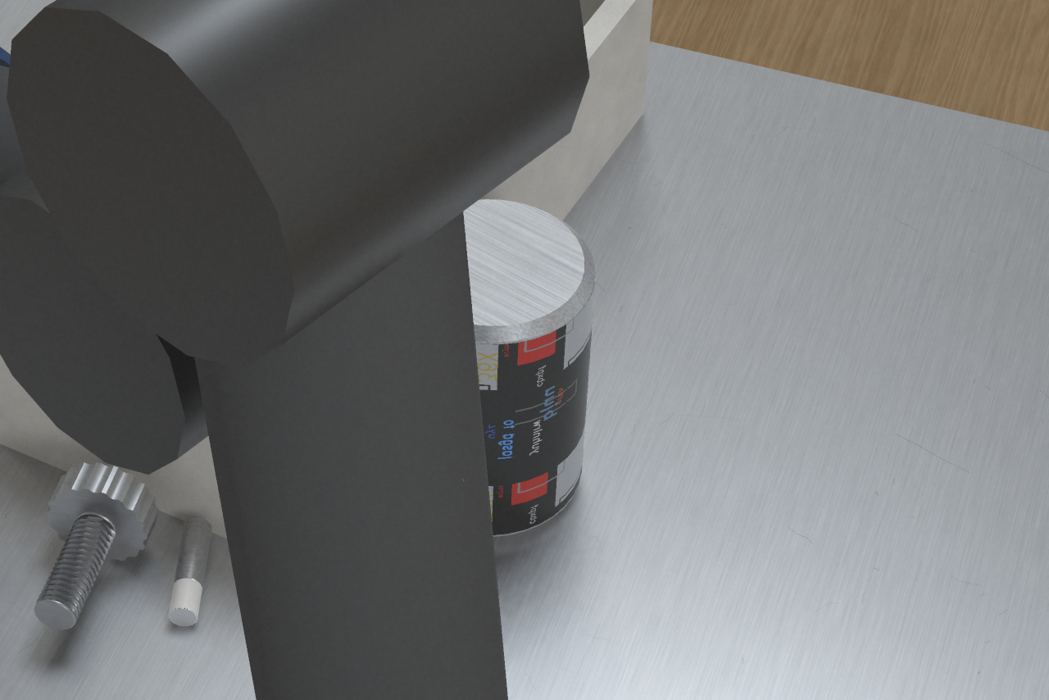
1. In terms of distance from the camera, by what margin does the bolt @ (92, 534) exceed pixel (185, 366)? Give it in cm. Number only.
43.1
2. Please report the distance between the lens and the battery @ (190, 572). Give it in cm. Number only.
98.5
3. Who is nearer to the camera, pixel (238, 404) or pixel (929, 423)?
pixel (238, 404)
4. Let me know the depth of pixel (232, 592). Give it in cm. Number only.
99.3
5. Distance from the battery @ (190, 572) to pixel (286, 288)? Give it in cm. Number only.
56.3
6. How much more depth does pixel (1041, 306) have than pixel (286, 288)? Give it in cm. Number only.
67.9
